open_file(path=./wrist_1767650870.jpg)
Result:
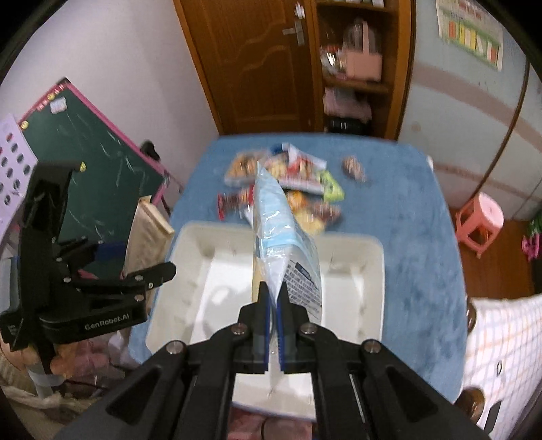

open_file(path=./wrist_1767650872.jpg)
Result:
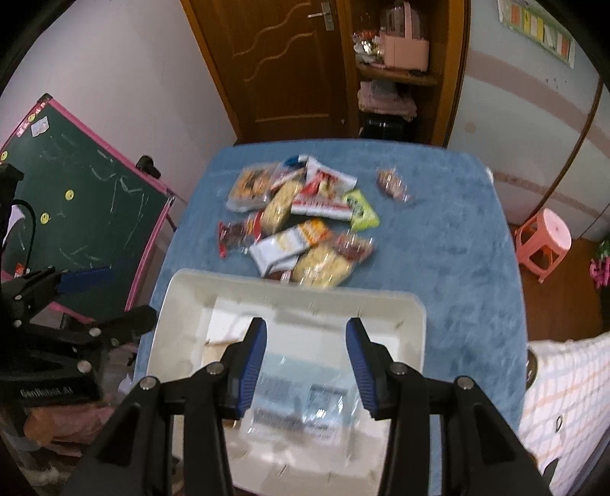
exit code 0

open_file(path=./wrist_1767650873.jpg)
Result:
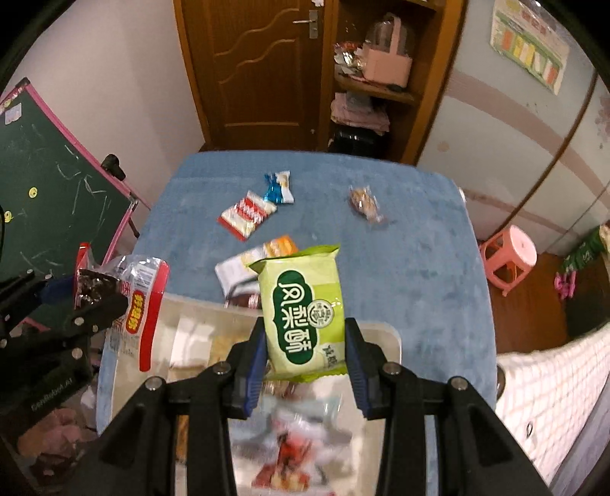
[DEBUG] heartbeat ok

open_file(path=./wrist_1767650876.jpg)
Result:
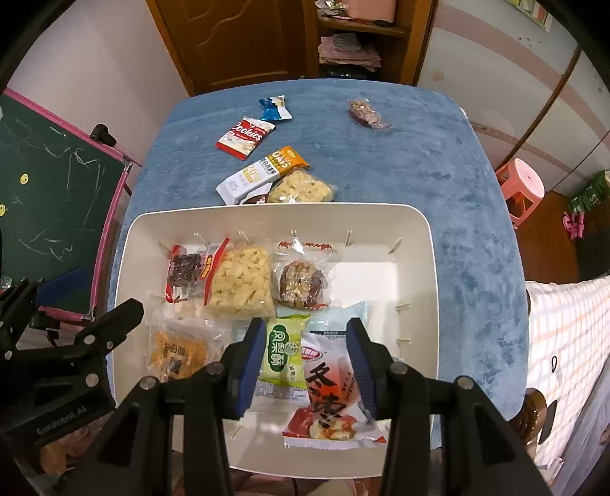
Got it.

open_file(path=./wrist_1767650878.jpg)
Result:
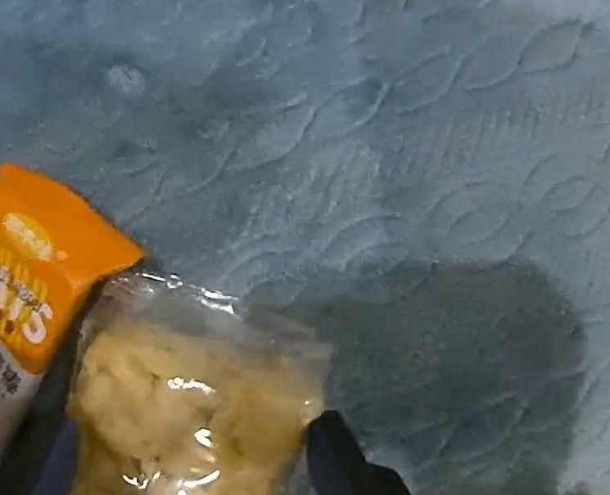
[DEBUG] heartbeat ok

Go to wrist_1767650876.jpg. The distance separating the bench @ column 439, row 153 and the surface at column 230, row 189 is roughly thirty-three centimetres.
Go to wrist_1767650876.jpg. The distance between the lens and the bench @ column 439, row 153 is thirty-one centimetres.
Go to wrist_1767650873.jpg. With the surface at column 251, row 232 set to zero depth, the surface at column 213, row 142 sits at one hundred thirteen centimetres.
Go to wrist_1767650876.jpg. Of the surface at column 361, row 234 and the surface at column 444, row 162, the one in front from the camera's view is the surface at column 361, row 234.
